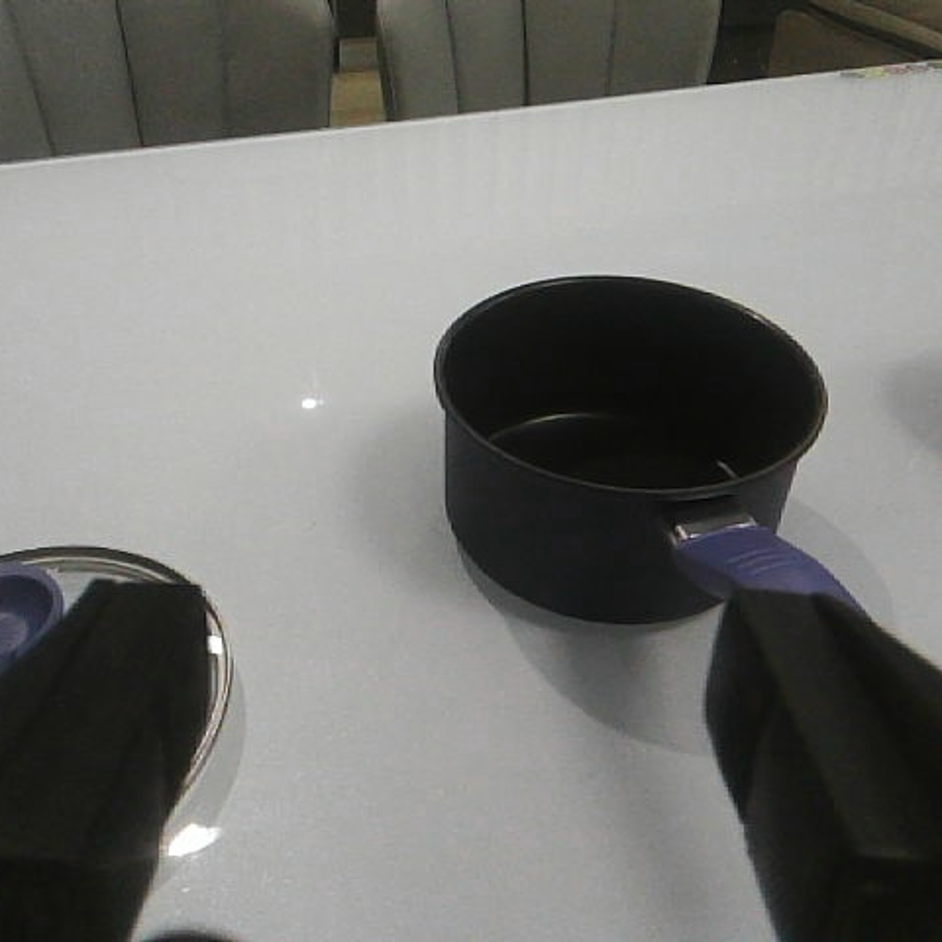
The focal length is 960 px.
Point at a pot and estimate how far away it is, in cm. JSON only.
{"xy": [634, 420], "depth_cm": 51.6}
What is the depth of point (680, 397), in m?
0.491
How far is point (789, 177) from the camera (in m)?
0.804
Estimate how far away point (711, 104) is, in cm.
94.2
